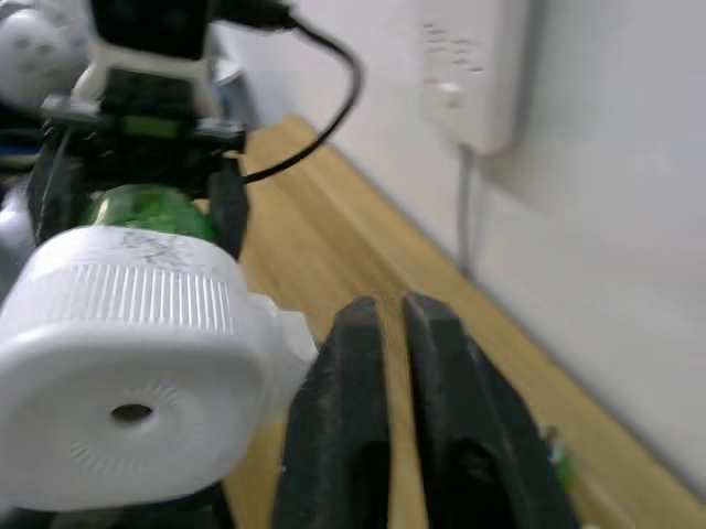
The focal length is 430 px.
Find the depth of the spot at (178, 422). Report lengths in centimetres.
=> Roughly 9.5 centimetres from the viewpoint.
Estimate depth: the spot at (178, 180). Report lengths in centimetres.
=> 18.8 centimetres, roughly.
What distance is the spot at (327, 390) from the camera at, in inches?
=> Roughly 2.6 inches.
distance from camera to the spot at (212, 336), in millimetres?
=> That's 84 millimetres.
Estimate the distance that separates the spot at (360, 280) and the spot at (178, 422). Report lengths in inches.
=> I get 16.8 inches.
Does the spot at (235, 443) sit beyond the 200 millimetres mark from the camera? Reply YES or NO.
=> NO.
